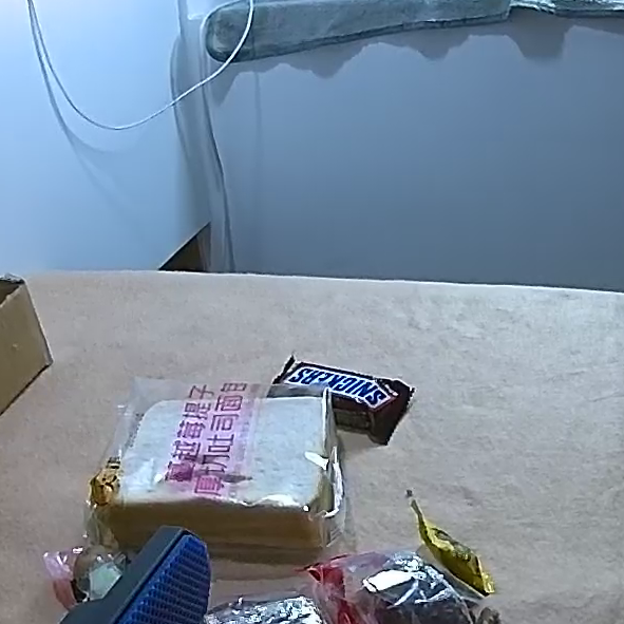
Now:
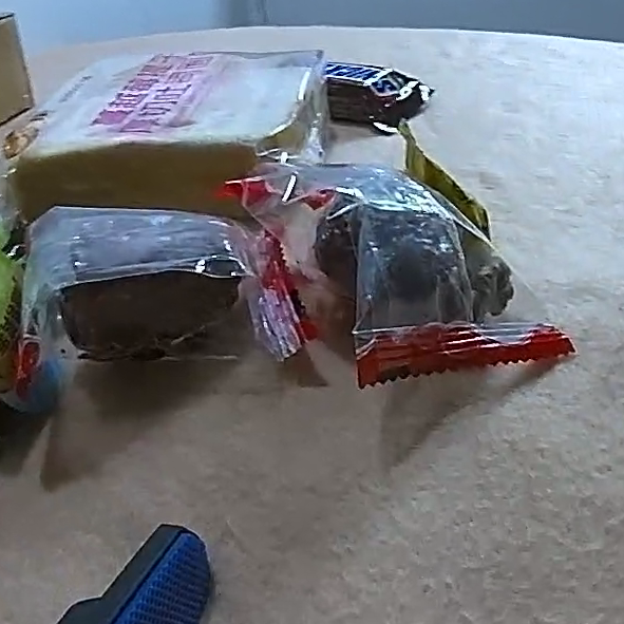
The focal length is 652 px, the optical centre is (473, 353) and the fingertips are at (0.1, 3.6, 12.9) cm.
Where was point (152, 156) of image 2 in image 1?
[222, 512]
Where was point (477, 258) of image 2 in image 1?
[479, 617]
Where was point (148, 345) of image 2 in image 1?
out of view
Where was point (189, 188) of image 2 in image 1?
[256, 537]
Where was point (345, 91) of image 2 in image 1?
[346, 404]
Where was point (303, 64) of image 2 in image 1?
[314, 393]
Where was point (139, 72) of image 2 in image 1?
[184, 412]
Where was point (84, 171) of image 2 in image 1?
[165, 516]
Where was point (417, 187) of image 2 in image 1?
[438, 577]
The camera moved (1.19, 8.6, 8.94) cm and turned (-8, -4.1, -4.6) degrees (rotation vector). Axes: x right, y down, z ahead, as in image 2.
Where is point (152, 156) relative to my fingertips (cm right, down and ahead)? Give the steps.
Match in image 1: (222, 512)
Lens distortion: too large to triangulate
Depth ≈ 18.2 cm
Right of the camera ≈ -10.2 cm
Down from the camera ≈ -6.2 cm
Offset = (right, down, depth) − fingertips = (-10.2, -6.2, 18.2) − (0.1, 3.6, 12.9) = (-10.3, -9.8, 5.3) cm
Between the fingers? no
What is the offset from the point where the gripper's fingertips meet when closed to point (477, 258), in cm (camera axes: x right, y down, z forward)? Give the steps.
Match in image 1: (479, 617)
Lens distortion: too large to triangulate
Depth ≈ 14.4 cm
Right of the camera = (x − centre x) × depth / focal length = (477 − 473) × 14.4 / 652 = 0.1 cm
Down from the camera = (y − centre y) × depth / focal length = (258 − 353) × 14.4 / 652 = -2.1 cm
Offset = (right, down, depth) − fingertips = (0.1, -2.1, 14.4) − (0.1, 3.6, 12.9) = (0.0, -5.7, 1.5) cm
Between the fingers? no
